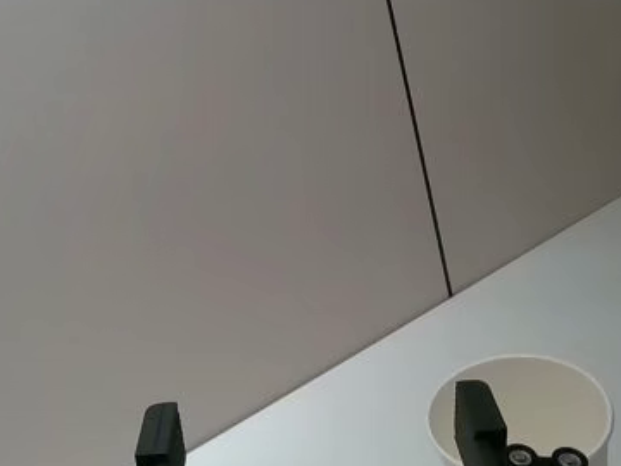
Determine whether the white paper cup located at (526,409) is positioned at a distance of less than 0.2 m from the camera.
No
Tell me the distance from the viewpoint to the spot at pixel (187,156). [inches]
19.0 in
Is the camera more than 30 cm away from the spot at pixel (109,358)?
Yes
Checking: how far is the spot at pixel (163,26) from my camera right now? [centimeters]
44.8 cm
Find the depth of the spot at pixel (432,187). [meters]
0.603 m
